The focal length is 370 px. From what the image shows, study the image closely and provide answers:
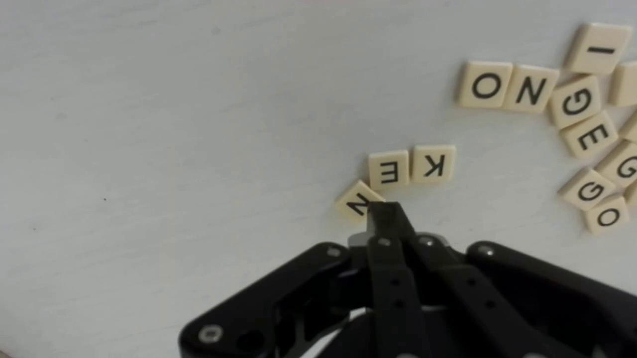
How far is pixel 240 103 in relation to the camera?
0.159 m

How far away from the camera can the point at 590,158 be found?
0.575 ft

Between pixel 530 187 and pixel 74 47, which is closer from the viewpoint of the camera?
pixel 74 47

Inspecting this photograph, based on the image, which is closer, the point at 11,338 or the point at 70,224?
the point at 70,224

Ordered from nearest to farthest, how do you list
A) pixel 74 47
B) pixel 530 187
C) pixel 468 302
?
pixel 468 302 < pixel 74 47 < pixel 530 187

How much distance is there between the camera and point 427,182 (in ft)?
0.586

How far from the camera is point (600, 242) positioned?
0.668 feet

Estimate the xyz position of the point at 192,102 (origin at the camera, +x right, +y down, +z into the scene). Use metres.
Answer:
(-0.056, -0.034, 0.159)

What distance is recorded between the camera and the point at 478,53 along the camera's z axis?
150 mm

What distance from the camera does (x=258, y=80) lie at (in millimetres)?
154

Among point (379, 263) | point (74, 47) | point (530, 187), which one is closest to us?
point (379, 263)

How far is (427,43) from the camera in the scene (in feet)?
0.484

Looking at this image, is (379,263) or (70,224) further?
(70,224)

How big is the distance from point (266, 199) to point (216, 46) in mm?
75

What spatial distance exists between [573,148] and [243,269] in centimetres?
17.9

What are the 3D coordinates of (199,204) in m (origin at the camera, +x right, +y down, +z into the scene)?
(-0.062, 0.011, 0.186)

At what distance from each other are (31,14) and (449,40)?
16.3 centimetres

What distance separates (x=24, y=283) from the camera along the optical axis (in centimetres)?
21.5

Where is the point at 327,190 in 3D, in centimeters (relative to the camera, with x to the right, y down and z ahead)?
(0.3, 0.5, 18.3)

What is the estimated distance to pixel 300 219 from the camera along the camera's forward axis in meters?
0.192

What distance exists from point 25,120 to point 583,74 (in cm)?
24.3

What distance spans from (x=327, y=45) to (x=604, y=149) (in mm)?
141

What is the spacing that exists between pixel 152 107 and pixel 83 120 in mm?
32
